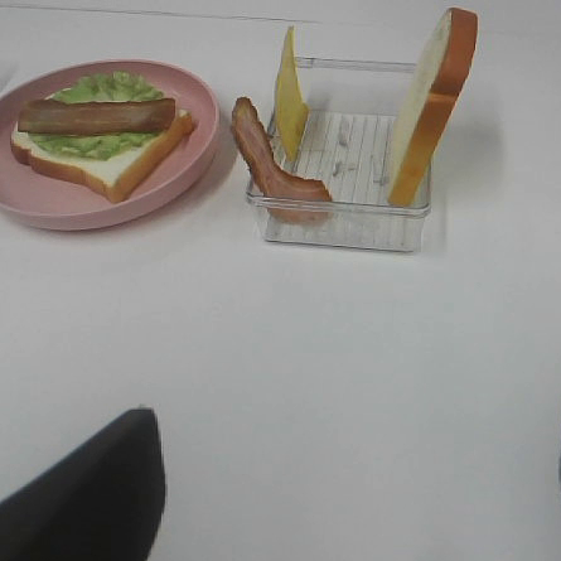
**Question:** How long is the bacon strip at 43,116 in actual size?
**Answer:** 12.8 cm

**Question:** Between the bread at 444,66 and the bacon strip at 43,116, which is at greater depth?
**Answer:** the bacon strip

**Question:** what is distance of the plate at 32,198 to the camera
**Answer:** 51.3 cm

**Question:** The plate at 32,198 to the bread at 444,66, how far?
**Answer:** 34.1 cm

